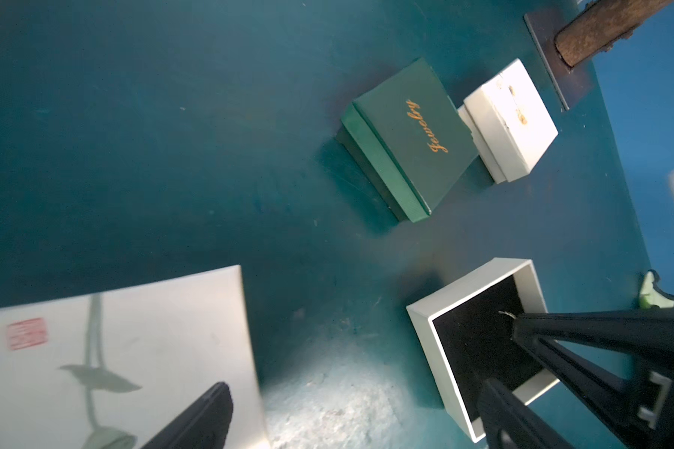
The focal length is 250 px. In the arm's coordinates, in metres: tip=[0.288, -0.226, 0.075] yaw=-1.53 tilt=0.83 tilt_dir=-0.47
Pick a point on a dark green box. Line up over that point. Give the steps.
Dark green box: at (405, 137)
Going straight down, the gripper lands at: (307, 350)
Offset right in the picture ≈ 0.049 m
Offset up in the picture ≈ 0.124 m
Picture right, in the arm's axes = (cos(yaw), sin(yaw)) = (cos(-1.53), sin(-1.53)) = (0.041, -0.999)
Picture up, in the arm's axes = (-sin(yaw), cos(yaw)) = (0.999, 0.041)
Move = offset right × picture right + offset up × picture up = 0.049 × (0.041, -0.999) + 0.124 × (0.999, 0.041) = (0.126, -0.044) m
Target = tip + move = (0.288, -0.226) + (0.126, -0.044) = (0.414, -0.270) m
Length of the move = √(0.126² + (-0.044)²) = 0.133 m
Lined up before moving (within 0.02 m)? 0.133 ≥ 0.02, so no
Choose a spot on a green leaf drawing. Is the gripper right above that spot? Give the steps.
Green leaf drawing: at (96, 378)
Going straight down, the gripper lands at: (307, 350)
Offset right in the picture ≈ -0.087 m
Offset up in the picture ≈ 0.002 m
Picture right, in the arm's axes = (cos(yaw), sin(yaw)) = (cos(-1.53), sin(-1.53)) = (0.041, -0.999)
Picture up, in the arm's axes = (-sin(yaw), cos(yaw)) = (0.999, 0.041)
Move = offset right × picture right + offset up × picture up = -0.087 × (0.041, -0.999) + 0.002 × (0.999, 0.041) = (-0.002, 0.087) m
Target = tip + move = (0.288, -0.226) + (-0.002, 0.087) = (0.286, -0.139) m
Length of the move = √((-0.002)² + 0.087²) = 0.087 m
Lined up (within 0.02 m)? 0.087 ≥ 0.02, so no
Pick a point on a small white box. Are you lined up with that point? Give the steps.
Small white box: at (505, 108)
Going straight down, the gripper lands at: (307, 350)
Offset right in the picture ≈ 0.162 m
Offset up in the picture ≈ 0.185 m
Picture right, in the arm's axes = (cos(yaw), sin(yaw)) = (cos(-1.53), sin(-1.53)) = (0.041, -0.999)
Picture up, in the arm's axes = (-sin(yaw), cos(yaw)) = (0.999, 0.041)
Move = offset right × picture right + offset up × picture up = 0.162 × (0.041, -0.999) + 0.185 × (0.999, 0.041) = (0.191, -0.154) m
Target = tip + move = (0.288, -0.226) + (0.191, -0.154) = (0.479, -0.380) m
Length of the move = √(0.191² + (-0.154)²) = 0.245 m
Lined up (within 0.02 m)? 0.245 ≥ 0.02, so no
